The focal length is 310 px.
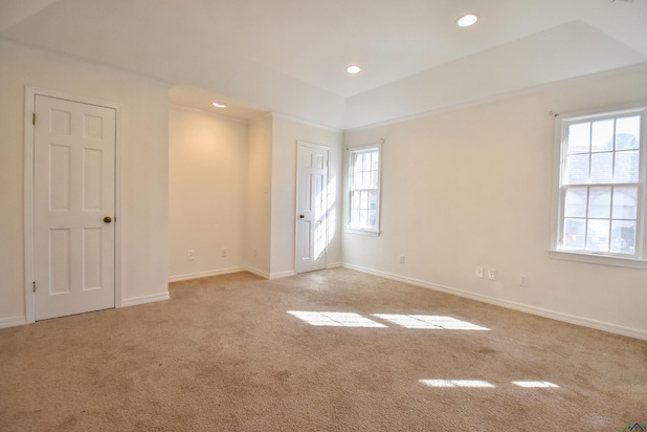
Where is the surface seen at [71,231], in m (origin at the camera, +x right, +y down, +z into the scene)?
(-2.47, 0.15, 3.02)

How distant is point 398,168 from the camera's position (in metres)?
4.71

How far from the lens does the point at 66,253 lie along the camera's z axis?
9.86 ft

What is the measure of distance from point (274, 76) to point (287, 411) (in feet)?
12.1

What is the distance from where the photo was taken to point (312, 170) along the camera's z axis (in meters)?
5.06

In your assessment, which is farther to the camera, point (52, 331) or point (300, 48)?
point (300, 48)

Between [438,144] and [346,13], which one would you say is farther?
[438,144]

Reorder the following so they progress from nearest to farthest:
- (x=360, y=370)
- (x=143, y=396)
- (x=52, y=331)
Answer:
(x=143, y=396), (x=360, y=370), (x=52, y=331)

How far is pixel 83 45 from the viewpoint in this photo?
2879 millimetres

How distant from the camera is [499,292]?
11.9ft

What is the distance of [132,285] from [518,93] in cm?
482

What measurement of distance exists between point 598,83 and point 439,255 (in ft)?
8.13

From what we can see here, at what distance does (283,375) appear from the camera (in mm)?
2067

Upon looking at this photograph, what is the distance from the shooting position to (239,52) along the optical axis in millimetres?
3484

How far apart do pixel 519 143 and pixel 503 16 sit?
1.39m

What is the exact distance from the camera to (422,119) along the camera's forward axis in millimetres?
4387

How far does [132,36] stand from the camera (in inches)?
116

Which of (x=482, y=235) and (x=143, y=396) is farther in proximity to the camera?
(x=482, y=235)

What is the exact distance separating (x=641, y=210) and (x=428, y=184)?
215cm

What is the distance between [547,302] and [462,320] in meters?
0.99

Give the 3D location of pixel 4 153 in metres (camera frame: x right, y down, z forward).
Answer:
(-2.79, -0.54, 2.69)

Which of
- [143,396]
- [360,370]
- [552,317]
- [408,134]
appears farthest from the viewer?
[408,134]

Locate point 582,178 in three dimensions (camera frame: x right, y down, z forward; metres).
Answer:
(2.63, -0.38, 3.08)
